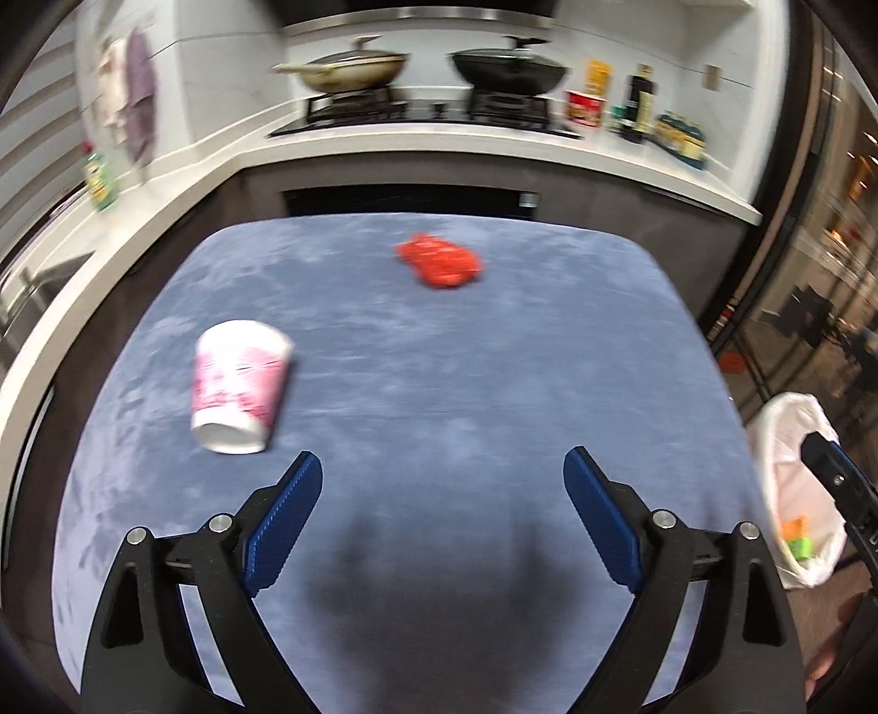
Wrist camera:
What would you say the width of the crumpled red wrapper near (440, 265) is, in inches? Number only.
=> 1.9
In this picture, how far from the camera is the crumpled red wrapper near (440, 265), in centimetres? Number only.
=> 31.1
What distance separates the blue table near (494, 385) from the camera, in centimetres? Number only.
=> 26.0
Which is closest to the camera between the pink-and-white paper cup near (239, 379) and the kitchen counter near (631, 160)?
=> pink-and-white paper cup
